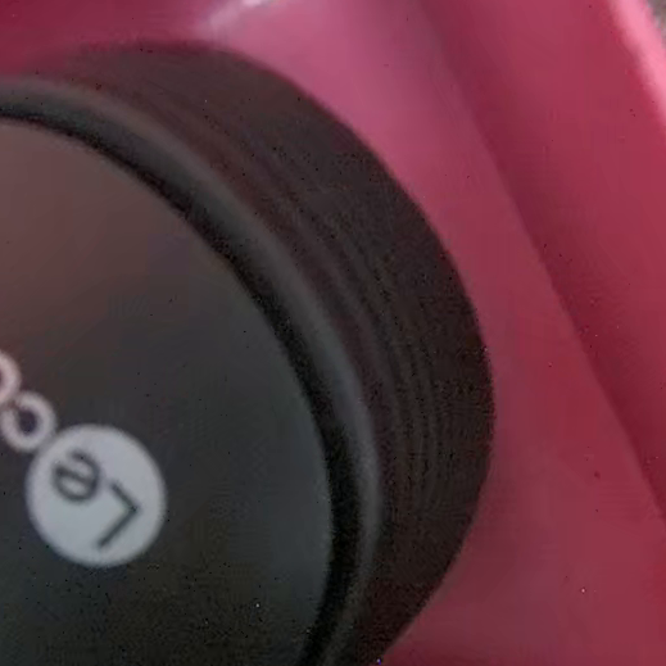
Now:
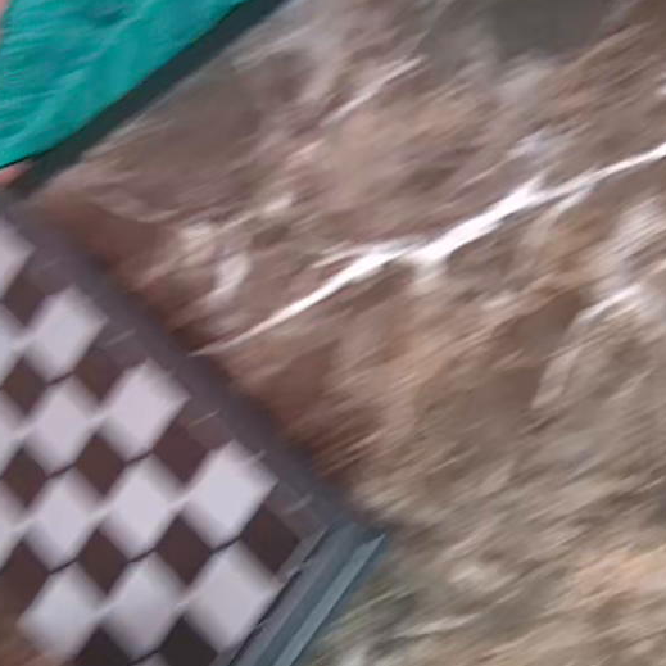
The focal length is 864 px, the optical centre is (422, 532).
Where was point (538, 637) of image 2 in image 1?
out of view
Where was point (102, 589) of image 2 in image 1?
out of view
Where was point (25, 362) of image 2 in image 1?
out of view
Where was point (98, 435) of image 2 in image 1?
out of view
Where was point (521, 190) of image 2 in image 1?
out of view
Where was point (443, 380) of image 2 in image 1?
out of view
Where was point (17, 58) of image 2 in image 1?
out of view
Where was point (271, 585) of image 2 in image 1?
out of view
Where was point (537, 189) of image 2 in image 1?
out of view
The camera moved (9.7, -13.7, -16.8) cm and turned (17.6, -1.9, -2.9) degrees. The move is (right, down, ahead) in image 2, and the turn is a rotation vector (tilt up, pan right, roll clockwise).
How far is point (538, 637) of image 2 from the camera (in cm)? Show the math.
Match in image 1: out of view, so can't triangulate
Depth by eye ~ 34.0 cm
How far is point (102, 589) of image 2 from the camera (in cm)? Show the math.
Match in image 1: out of view, so can't triangulate
Depth by eye ~ 35.9 cm
